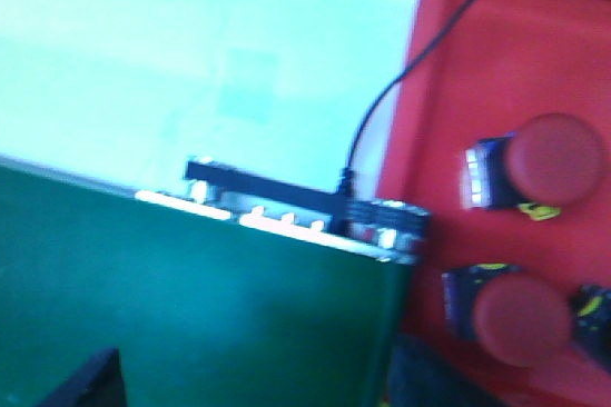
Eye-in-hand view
Input: Measuring x from the photo's centre, increasing to the right, is the red button at (520,314)'s horizontal error negative or positive?
A) negative
B) positive
Output: B
Input: Suppose the picture is rotated 270 degrees counterclockwise. Is the red tray at (528,53) then in the top or bottom half?
A) bottom
B) top
Output: A
Input: If I flick the red tray at (528,53) sideways toward whichever left-or-right border of the image is closest, does it go left or right?
A) right
B) left
Output: A
